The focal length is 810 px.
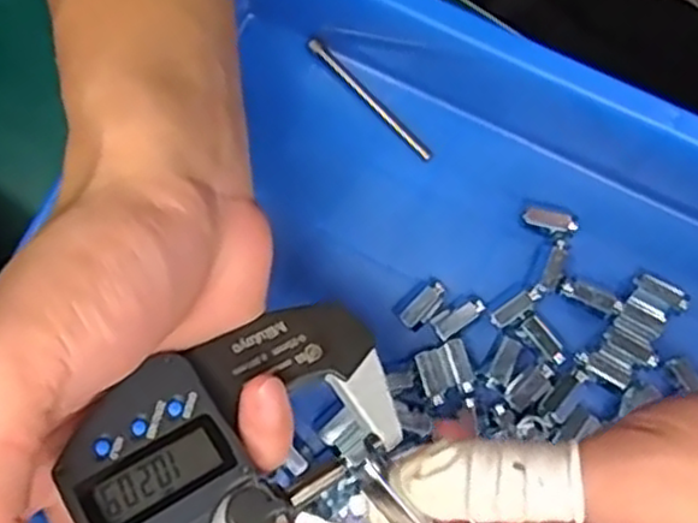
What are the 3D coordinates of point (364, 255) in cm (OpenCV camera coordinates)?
(0.6, -0.3, 33.7)

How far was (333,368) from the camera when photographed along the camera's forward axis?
22.7cm

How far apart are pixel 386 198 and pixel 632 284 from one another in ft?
0.348

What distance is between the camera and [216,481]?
19.6 centimetres

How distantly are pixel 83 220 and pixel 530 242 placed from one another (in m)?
0.205

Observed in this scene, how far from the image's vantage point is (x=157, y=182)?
0.189m

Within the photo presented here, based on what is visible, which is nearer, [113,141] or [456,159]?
[113,141]

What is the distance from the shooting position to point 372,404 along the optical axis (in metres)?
0.226

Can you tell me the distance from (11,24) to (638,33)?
0.334 metres

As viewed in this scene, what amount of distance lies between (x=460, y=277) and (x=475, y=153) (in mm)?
53

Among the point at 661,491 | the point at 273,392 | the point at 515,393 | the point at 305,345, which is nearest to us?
the point at 661,491

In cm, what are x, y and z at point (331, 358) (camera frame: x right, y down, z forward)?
(-0.5, 2.7, 22.8)

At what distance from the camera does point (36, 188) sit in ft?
1.234

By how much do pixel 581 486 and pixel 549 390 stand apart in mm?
131

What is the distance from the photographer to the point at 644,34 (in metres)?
0.462

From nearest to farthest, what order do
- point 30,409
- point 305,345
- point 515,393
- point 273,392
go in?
point 30,409 → point 273,392 → point 305,345 → point 515,393

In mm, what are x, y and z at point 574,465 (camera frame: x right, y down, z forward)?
(53, 48, 194)

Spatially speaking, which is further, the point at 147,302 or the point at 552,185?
the point at 552,185

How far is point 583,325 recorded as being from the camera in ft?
1.087

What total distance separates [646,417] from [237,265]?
0.357ft

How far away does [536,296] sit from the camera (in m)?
0.327

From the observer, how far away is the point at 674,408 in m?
0.202

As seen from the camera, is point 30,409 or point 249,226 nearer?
point 30,409
